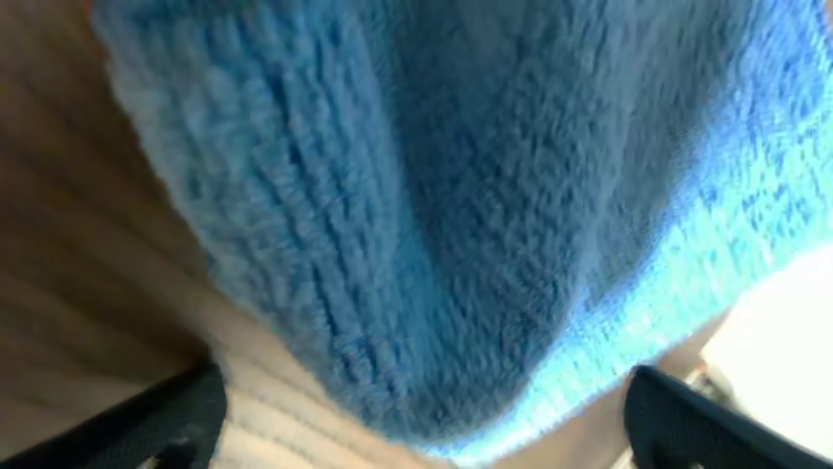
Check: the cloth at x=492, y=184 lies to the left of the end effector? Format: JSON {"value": false}
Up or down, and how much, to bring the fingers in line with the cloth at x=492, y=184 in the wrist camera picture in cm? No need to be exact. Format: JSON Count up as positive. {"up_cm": 5}
